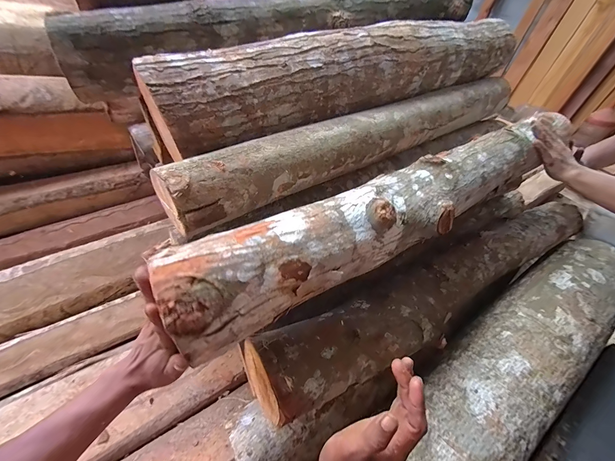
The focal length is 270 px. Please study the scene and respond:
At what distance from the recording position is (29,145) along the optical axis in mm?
868

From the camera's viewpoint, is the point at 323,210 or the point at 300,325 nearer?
the point at 323,210

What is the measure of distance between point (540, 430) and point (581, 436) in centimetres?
19.9

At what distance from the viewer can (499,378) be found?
54.8 centimetres

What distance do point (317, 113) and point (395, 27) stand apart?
31.5 cm

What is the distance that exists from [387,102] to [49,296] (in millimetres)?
1078

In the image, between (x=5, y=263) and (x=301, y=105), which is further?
(x=5, y=263)

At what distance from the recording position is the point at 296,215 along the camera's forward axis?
1.370ft

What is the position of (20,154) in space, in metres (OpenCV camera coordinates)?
(-0.919, -0.243, 0.868)

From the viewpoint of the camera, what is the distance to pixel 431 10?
78.5 centimetres

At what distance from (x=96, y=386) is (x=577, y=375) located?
0.912m

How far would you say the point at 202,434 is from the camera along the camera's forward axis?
2.096 feet

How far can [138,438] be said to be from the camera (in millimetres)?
626

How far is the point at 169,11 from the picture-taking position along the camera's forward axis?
1.705ft

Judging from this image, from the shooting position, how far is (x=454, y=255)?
0.713 metres

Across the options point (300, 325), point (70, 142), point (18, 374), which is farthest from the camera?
point (70, 142)

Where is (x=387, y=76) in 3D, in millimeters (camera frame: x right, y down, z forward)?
(192, -367, 644)

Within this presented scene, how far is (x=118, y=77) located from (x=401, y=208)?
23.68 inches

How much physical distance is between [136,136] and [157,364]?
75.0cm

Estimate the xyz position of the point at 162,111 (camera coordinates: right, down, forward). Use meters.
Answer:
(-0.229, -0.189, 0.428)

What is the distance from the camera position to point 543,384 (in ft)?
1.828

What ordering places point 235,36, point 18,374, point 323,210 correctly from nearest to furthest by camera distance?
point 323,210 → point 235,36 → point 18,374

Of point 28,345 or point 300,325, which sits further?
point 28,345
